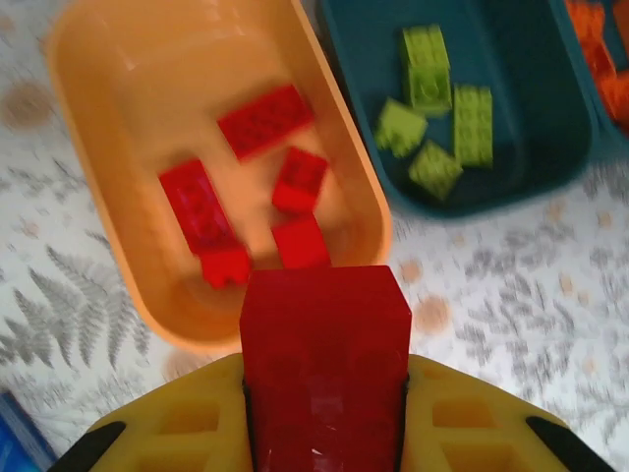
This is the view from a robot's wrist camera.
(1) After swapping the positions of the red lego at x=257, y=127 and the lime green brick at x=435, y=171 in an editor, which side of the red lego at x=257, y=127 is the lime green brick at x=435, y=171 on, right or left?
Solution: left
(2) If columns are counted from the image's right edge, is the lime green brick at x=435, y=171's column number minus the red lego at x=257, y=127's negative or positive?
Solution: negative
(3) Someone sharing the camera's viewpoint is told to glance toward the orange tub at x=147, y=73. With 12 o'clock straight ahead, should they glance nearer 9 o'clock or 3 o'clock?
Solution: 9 o'clock
